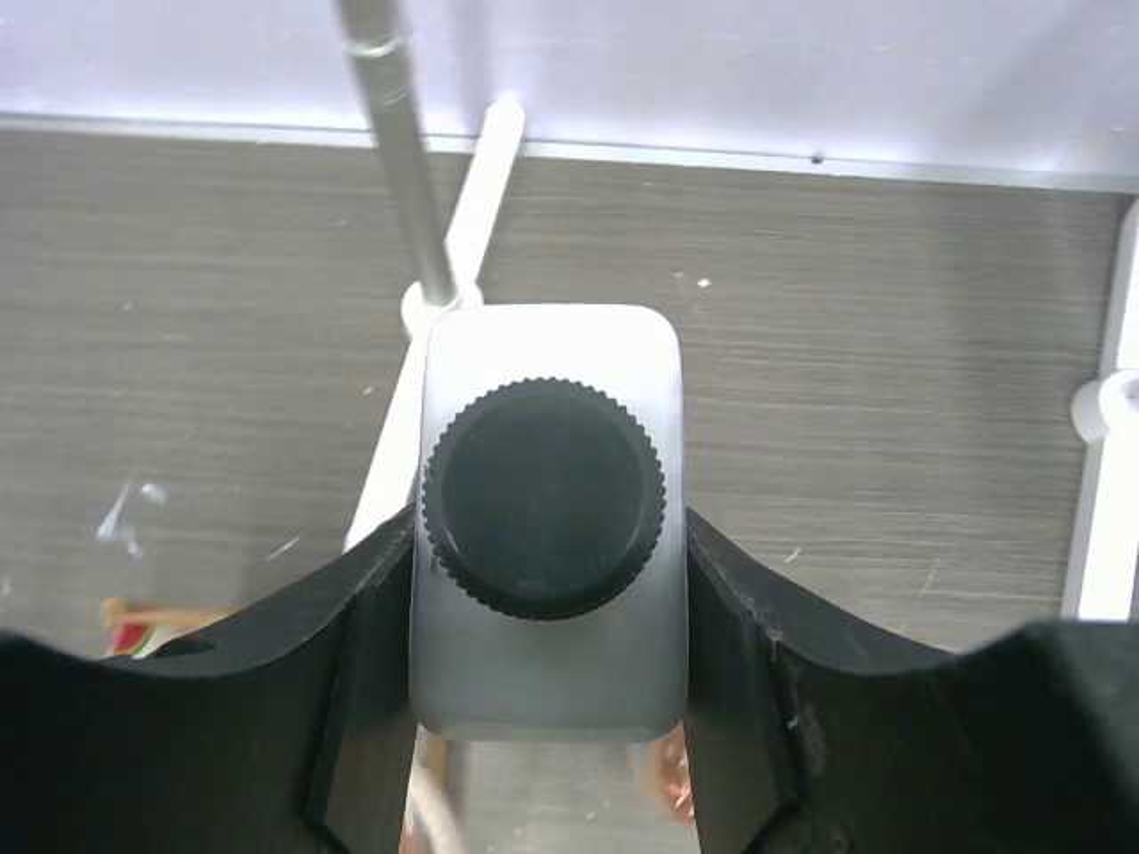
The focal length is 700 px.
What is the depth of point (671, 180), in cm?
56.1
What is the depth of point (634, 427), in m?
0.11
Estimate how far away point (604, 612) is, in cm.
12.1
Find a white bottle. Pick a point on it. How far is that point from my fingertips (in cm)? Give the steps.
Where the fingertips would meet: at (549, 518), depth ≈ 14.9 cm
White bottle: at (552, 591), depth ≈ 10.2 cm
Ahead = object depth - fingertip depth = 10.2 - 14.9 = -4.7 cm
Right of the fingertips ≈ 0.1 cm
Down from the fingertips ≈ 0.5 cm
Distance = √(ahead² + right² + down²) = √((-4.7)² + 0.1² + 0.5²) = 4.7 cm
